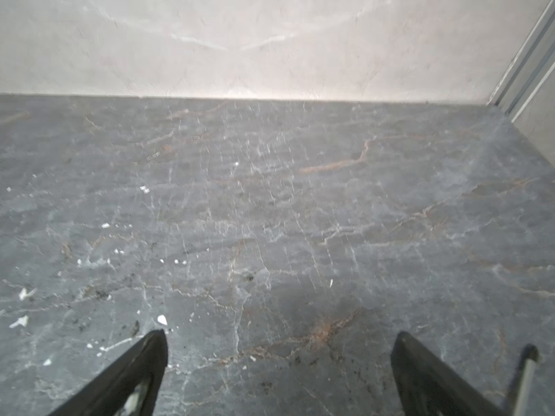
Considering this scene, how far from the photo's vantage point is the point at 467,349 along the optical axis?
0.520ft

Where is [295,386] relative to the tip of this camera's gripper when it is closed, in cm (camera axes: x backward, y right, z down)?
(-5.6, 1.1, 5.8)

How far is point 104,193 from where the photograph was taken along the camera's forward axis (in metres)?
0.270

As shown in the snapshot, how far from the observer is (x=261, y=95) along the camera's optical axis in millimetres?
427

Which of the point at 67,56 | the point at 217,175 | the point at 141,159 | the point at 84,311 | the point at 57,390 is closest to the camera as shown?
the point at 57,390

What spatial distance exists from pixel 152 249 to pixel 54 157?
8.99 inches

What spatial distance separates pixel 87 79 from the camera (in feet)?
1.433

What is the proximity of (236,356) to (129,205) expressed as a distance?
0.624ft

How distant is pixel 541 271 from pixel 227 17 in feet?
1.517

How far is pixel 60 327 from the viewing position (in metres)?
0.180

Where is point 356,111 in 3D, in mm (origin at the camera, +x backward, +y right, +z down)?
(-362, 124, -141)

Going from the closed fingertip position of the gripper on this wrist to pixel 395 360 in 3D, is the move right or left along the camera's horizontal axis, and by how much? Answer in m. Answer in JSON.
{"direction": "right", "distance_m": 0.045}

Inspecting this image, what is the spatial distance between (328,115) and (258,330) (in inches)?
11.88

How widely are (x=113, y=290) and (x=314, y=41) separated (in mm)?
398

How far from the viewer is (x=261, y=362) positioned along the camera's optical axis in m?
0.160

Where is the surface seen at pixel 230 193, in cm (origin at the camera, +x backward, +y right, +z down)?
(-26.2, -5.3, -1.5)

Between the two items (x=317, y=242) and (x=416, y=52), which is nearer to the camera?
(x=317, y=242)

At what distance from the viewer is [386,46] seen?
1.168 feet

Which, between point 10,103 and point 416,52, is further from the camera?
point 10,103

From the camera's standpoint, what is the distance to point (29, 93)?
463mm

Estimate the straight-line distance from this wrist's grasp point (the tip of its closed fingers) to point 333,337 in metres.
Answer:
0.091

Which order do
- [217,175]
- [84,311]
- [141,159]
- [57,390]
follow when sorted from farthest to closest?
[141,159] > [217,175] > [84,311] > [57,390]

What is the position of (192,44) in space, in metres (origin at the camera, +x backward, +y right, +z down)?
(-0.381, -0.138, -0.249)

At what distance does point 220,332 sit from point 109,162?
0.261 meters

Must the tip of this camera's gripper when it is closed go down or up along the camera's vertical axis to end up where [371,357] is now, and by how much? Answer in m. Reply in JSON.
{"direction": "down", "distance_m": 0.046}

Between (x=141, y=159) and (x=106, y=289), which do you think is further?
(x=141, y=159)

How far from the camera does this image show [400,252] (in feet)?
0.680
